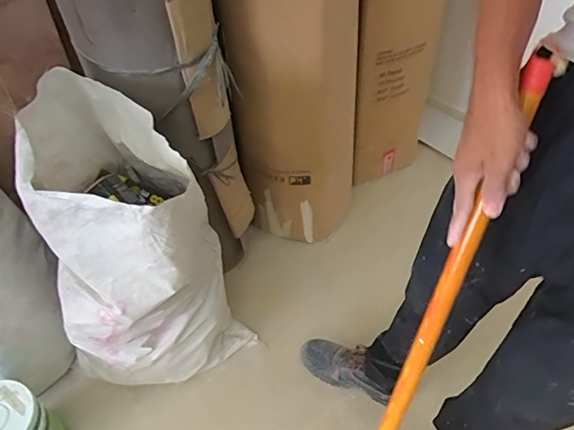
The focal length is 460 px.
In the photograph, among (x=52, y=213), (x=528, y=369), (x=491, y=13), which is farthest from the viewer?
(x=52, y=213)

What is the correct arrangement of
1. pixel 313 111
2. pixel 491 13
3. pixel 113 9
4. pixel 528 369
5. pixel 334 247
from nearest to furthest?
pixel 491 13 → pixel 528 369 → pixel 113 9 → pixel 313 111 → pixel 334 247

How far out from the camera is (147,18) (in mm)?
898

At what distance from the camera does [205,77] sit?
3.124 feet

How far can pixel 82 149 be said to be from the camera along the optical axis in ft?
3.121

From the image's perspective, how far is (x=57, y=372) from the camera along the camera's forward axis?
1146 millimetres

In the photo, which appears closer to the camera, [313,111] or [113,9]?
[113,9]

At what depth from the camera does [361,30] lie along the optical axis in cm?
126.0

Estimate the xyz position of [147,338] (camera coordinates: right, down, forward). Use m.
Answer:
(-0.316, 0.281, 1.015)

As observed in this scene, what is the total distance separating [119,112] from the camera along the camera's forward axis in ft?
2.979

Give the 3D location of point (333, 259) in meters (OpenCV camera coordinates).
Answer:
(0.152, 0.149, 1.480)

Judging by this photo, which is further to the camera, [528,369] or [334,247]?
[334,247]

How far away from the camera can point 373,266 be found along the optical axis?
1.432 m

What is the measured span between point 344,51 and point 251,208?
488 mm

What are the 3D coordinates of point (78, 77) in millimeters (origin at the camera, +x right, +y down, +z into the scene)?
(-392, -255, 879)

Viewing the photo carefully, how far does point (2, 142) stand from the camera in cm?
112.4

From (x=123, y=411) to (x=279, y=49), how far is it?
3.167 ft

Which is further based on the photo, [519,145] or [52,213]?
[52,213]

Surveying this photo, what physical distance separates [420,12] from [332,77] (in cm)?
37.7

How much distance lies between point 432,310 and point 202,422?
0.790 metres

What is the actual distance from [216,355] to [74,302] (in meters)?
0.428

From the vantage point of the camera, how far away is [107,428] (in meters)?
1.098

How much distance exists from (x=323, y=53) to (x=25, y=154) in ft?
2.315
